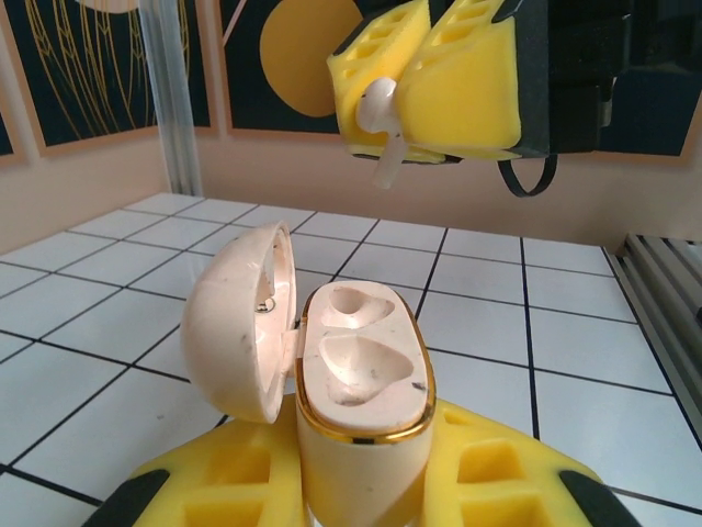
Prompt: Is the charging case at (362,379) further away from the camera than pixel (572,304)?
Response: nope

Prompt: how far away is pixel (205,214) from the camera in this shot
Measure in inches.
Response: 26.0 inches

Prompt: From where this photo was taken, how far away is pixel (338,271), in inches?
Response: 19.4 inches

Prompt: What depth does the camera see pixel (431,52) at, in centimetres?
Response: 11.7 centimetres

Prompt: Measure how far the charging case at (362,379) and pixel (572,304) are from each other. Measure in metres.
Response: 0.420 metres

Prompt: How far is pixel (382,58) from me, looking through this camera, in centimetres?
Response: 13.1 centimetres

